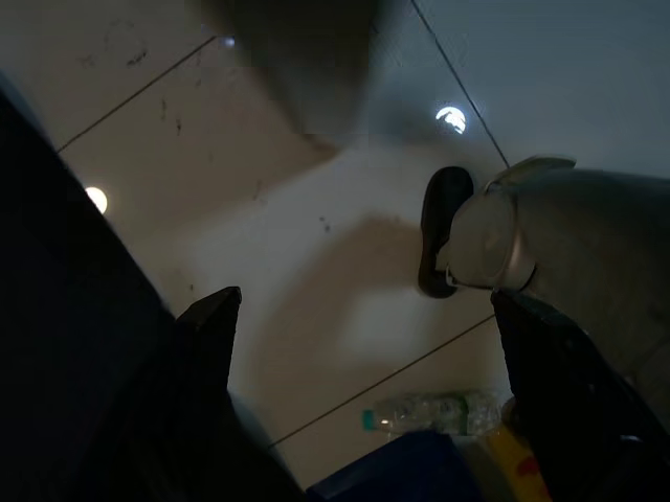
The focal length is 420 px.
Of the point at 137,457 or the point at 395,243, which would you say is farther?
the point at 395,243

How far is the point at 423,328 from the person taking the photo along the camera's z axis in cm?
60.4

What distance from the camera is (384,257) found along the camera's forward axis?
59.8 cm

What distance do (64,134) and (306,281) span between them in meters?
0.395

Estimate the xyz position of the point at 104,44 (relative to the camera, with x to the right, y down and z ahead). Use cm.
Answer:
(-31.7, -28.5, 56.9)

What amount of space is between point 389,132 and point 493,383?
386 millimetres

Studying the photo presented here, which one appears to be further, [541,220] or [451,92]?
[451,92]

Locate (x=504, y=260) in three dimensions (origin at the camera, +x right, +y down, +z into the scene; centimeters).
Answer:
(9.1, 0.5, 22.6)

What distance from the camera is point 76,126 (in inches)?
22.75

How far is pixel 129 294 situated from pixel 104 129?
23.4 centimetres

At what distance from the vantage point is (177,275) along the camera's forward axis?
0.598 m

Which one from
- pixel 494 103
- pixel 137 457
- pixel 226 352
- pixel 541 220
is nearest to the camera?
pixel 137 457

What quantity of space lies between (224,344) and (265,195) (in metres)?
0.508

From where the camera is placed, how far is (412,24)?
54.2 centimetres

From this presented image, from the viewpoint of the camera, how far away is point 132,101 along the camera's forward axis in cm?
57.7

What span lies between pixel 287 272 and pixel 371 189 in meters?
0.168

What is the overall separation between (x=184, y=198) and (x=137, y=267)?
0.382 feet

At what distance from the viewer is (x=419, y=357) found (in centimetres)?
60.8

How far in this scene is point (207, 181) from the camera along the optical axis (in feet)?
1.940

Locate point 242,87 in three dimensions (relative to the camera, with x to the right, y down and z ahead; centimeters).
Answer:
(-12.7, -22.5, 57.0)

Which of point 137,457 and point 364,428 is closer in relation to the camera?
point 137,457

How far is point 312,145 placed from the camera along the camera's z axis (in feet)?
1.893

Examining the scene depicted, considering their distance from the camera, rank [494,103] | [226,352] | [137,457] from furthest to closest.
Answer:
[494,103] > [226,352] > [137,457]
